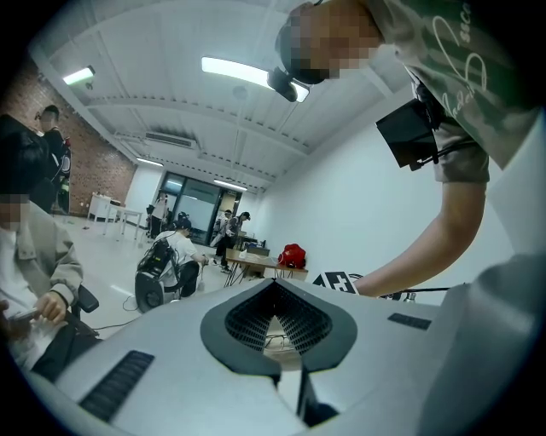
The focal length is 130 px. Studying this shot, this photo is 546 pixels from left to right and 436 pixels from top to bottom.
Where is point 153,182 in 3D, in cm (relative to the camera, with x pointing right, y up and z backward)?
(-434.6, 127.3, -371.2)

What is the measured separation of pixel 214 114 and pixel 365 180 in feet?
8.294

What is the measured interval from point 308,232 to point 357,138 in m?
1.420

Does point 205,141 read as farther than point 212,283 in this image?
Yes

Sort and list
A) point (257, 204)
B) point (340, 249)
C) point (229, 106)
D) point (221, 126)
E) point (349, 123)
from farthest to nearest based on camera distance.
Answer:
point (257, 204) → point (221, 126) → point (229, 106) → point (349, 123) → point (340, 249)

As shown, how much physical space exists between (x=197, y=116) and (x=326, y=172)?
95.20 inches

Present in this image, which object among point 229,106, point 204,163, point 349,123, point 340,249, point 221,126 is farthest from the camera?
point 204,163

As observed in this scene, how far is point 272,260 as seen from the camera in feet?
5.596

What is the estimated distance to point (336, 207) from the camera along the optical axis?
4.637 feet

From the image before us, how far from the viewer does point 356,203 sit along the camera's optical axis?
1.166m

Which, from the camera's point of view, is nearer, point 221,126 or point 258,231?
point 221,126

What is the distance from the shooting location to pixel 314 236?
1.650 metres

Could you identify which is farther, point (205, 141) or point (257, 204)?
point (257, 204)

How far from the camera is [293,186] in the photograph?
8.873ft

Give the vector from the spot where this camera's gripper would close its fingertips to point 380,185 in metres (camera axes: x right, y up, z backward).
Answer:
(0.971, 0.339, -0.827)

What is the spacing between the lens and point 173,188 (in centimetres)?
395.3

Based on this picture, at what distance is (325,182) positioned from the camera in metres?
1.728

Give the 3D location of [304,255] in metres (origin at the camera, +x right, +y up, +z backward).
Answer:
(0.457, -0.525, -1.698)

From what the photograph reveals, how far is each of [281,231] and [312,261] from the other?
3.809 ft

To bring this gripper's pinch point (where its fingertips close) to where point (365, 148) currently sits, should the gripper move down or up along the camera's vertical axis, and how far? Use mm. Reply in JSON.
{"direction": "up", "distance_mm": 821}

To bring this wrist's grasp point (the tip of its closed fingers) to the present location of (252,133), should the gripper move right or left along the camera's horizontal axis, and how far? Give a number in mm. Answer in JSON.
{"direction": "left", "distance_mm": 366}

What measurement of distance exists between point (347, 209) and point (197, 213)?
14.950ft

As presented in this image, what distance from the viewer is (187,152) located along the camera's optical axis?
290.9cm

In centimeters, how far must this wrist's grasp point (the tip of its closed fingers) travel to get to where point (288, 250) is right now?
167.5

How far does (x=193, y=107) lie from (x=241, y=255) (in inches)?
104.12

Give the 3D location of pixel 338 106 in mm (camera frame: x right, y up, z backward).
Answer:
(936, 1566, -1360)

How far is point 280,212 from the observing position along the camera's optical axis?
117.72 inches
